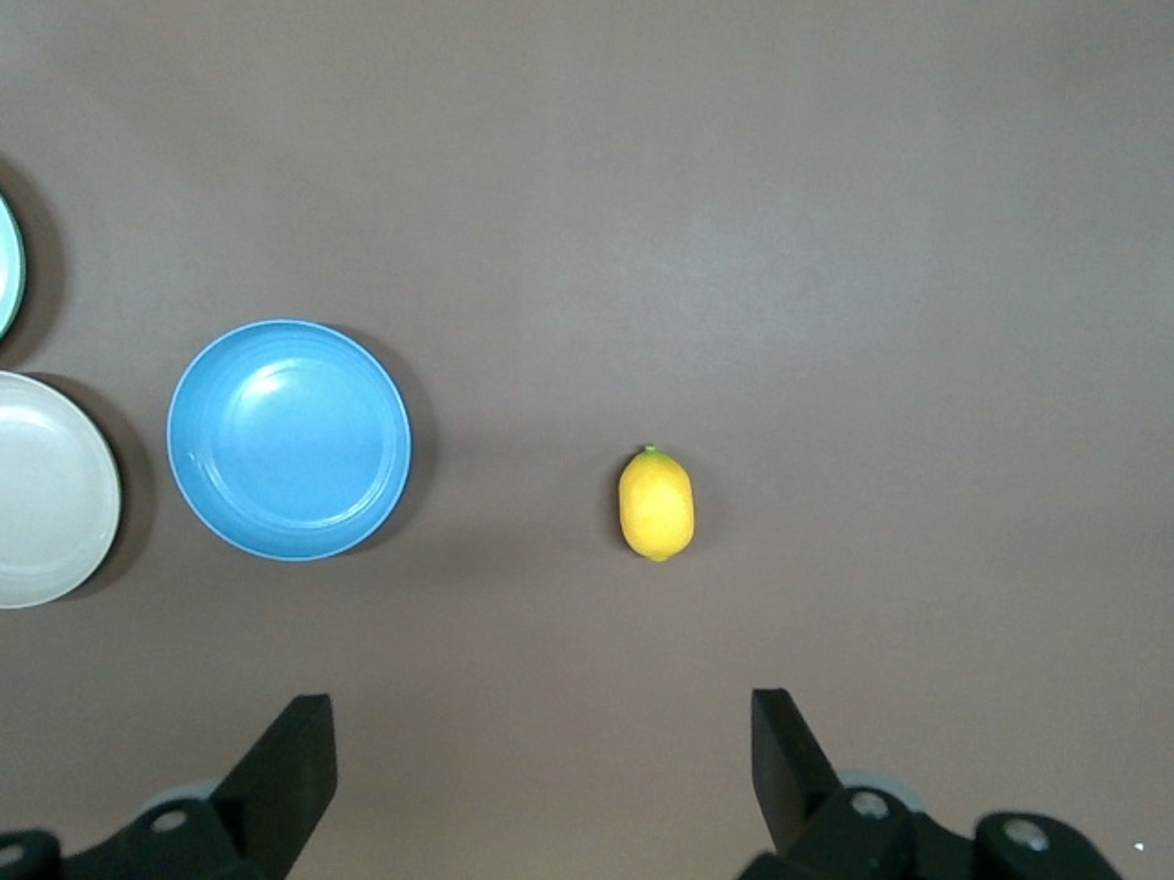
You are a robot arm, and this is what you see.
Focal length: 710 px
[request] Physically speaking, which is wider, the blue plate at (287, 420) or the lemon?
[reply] The blue plate.
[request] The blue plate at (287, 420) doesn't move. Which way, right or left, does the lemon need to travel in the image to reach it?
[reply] Left.
